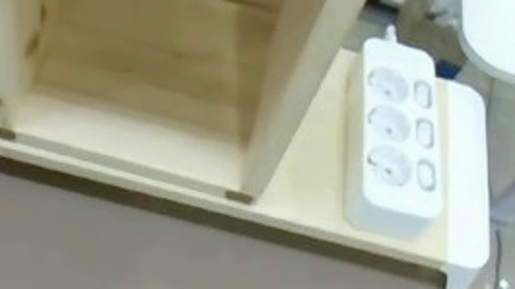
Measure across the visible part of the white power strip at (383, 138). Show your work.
Actual size ≈ 7.6 cm
Edge pixels: (348, 138), (438, 138)
Size in pixels = 438 − 348 = 90 px
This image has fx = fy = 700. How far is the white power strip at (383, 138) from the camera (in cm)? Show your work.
Depth = focal length × actual size ÷ size in pixels = 700 × 7.6 ÷ 90 = 59.1 cm
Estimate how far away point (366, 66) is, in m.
0.596
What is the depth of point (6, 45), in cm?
44.7
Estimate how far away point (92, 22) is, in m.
0.579
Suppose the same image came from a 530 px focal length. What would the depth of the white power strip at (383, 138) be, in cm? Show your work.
Depth = focal length × actual size ÷ size in pixels = 530 × 7.6 ÷ 90 = 44.8 cm
